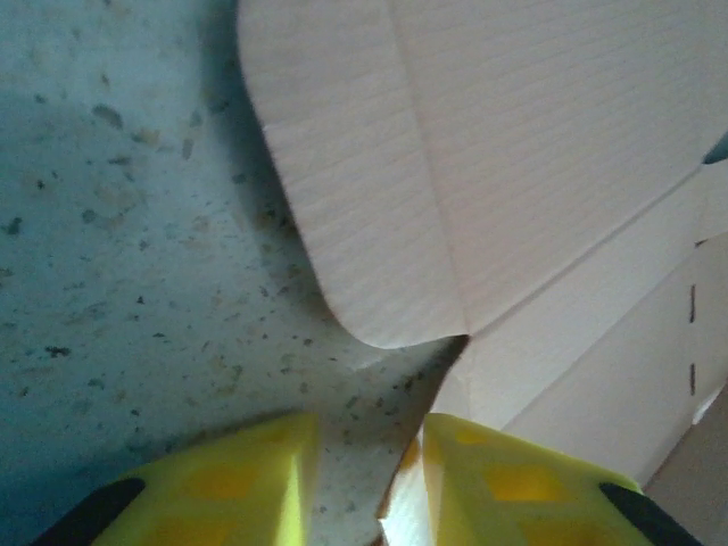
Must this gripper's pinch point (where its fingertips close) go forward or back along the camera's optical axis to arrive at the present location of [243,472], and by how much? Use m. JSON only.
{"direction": "back", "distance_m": 0.023}

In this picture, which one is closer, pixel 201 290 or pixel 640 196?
pixel 201 290

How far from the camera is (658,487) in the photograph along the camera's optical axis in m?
0.23

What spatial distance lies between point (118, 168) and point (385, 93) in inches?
2.08

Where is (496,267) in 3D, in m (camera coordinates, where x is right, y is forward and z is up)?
(0.036, 0.121, 0.001)

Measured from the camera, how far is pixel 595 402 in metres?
0.17

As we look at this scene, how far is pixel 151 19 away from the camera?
0.216 ft

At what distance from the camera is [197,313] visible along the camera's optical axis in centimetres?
7.8

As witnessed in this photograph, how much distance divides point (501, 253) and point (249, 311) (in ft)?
0.23

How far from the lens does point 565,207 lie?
13.5cm

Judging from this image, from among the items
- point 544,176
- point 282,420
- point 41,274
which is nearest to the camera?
point 41,274

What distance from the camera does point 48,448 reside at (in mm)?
68

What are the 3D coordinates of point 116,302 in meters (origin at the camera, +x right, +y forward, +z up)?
(-0.039, 0.070, -0.005)

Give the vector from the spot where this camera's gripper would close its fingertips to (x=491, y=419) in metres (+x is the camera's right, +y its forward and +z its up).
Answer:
(0.037, 0.040, -0.010)

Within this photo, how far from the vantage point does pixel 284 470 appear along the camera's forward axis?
0.218ft

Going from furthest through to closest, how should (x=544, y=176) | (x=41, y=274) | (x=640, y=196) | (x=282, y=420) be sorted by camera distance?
(x=640, y=196), (x=544, y=176), (x=282, y=420), (x=41, y=274)

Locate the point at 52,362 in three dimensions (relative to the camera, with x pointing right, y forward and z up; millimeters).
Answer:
(-47, 66, -14)

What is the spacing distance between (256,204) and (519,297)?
8.4cm

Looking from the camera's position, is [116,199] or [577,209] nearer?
[116,199]

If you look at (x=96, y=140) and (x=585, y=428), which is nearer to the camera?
(x=96, y=140)

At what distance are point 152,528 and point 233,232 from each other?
0.05 m

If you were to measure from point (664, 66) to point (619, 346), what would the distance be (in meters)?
0.10

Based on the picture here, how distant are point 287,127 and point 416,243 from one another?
0.04m

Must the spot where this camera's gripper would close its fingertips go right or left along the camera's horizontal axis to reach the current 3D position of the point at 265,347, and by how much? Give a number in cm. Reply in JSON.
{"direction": "left", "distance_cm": 2.0}

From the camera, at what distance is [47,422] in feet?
0.22

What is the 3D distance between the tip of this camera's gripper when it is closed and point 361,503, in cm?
2.7

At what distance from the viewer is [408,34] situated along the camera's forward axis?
0.09 metres
